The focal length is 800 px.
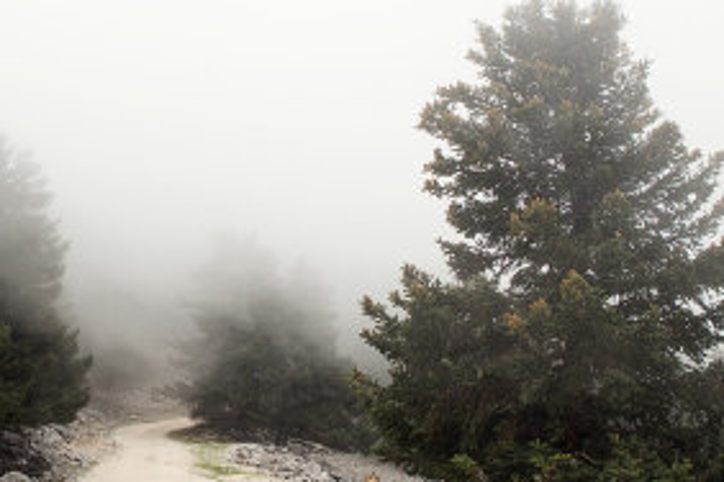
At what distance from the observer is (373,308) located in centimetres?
1771

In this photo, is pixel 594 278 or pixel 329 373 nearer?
pixel 594 278

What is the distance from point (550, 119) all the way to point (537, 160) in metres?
0.93

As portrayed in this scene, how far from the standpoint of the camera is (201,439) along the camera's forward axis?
57.5m

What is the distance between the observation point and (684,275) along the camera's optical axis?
16.8 metres

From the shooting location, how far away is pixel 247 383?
57592 mm

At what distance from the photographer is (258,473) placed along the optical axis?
41.4 meters

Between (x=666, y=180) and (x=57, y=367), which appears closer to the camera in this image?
(x=666, y=180)

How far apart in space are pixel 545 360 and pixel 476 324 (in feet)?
5.33

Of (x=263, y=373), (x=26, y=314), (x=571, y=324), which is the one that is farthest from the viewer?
(x=263, y=373)

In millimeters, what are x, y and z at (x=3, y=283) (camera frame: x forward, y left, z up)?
(35909, 16963, -2106)

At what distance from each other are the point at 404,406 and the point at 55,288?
26.6 meters

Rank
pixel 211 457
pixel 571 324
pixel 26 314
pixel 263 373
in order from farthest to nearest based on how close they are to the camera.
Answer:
1. pixel 263 373
2. pixel 211 457
3. pixel 26 314
4. pixel 571 324

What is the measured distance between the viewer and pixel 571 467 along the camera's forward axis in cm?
1608

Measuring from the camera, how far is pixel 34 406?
36.4 meters

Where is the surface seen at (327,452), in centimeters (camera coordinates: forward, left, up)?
(5946, 285, -1489)

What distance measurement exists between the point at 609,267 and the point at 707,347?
2.72 meters

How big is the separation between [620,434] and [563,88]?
285 inches

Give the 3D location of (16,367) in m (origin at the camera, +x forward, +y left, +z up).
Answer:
(35.12, 15.79, -5.88)

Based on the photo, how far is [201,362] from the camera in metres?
59.4

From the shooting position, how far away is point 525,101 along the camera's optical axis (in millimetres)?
18067

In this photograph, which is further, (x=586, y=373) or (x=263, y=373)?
(x=263, y=373)

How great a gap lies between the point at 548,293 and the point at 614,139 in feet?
12.2
